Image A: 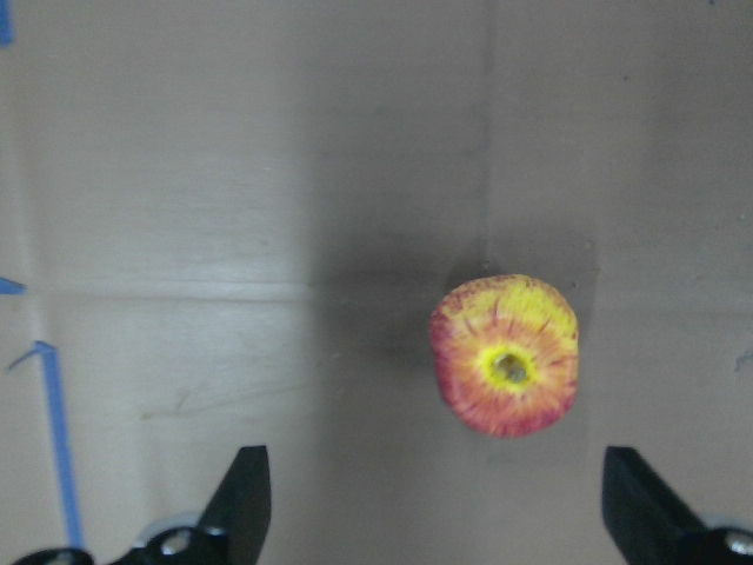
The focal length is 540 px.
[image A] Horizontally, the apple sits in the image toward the right.
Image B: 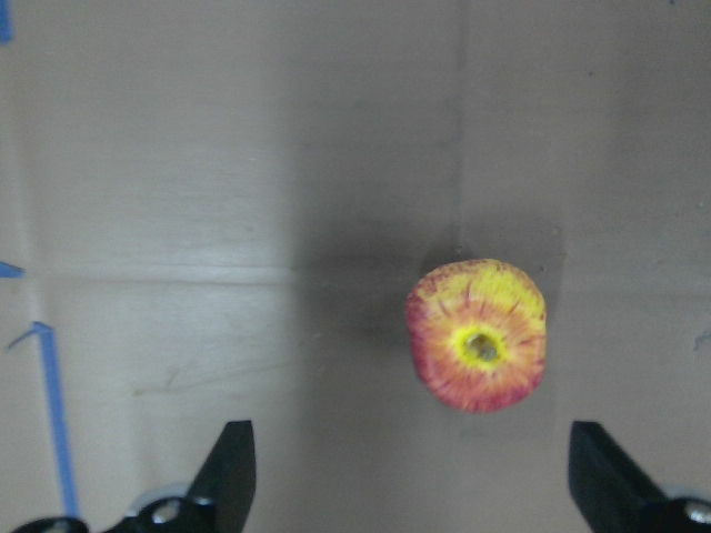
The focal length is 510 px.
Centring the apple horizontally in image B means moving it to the left.
